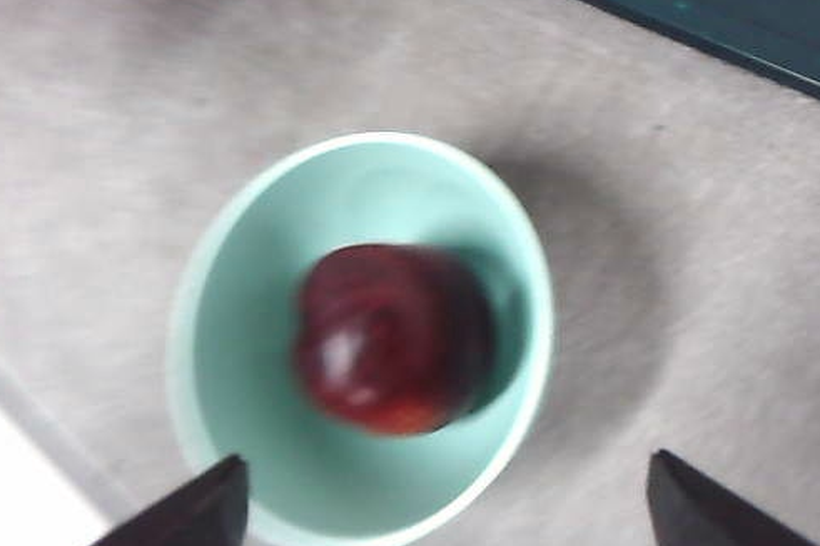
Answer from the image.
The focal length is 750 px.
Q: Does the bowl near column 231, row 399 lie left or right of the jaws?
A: left
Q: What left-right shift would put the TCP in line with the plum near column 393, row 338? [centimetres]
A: left: 1.5
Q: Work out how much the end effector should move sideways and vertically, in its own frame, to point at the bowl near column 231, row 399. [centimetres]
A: left: 7.3; down: 5.3
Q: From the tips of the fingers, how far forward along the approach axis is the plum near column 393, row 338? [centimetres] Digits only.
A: 8.8
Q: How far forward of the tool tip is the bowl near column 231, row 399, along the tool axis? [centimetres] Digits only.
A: 12.2
